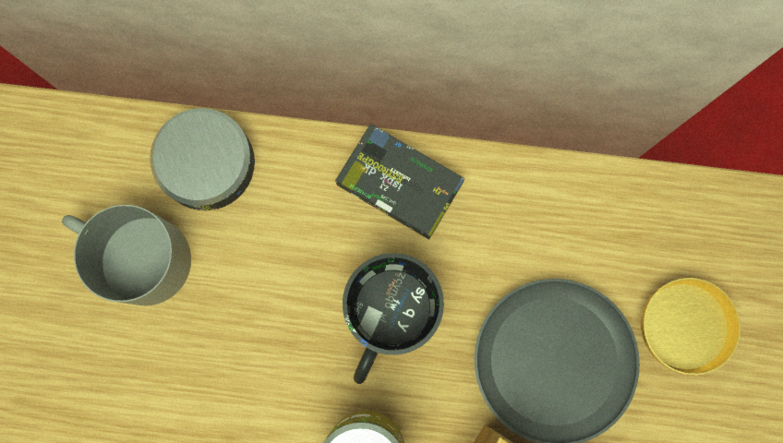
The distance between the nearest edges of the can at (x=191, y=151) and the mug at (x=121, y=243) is 2 cm.
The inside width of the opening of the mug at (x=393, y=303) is 7 cm.
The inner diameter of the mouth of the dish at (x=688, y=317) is 8 cm.
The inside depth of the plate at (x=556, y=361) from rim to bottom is 1 cm.
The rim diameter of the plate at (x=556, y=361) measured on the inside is 13 cm.
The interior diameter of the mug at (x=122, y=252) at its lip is 8 cm.
